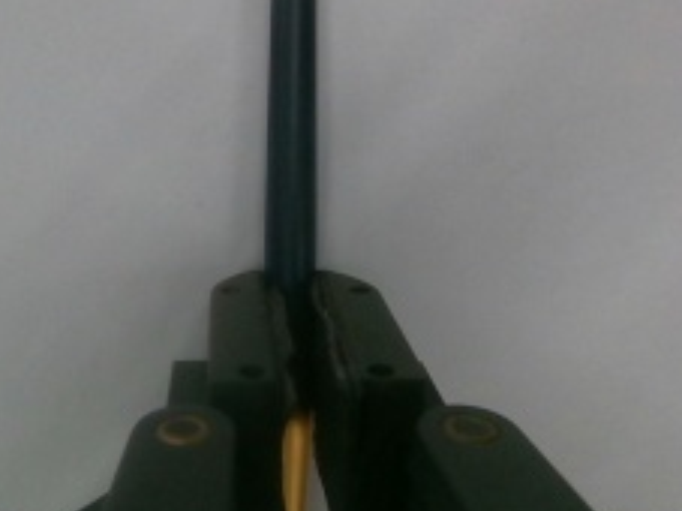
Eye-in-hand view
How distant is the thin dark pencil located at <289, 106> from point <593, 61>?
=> ~5.4 cm.
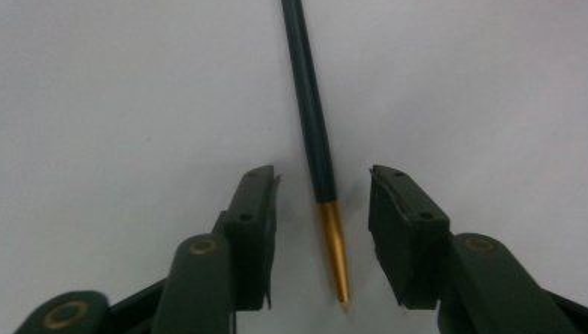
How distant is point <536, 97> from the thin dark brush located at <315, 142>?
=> ~9.1 cm.
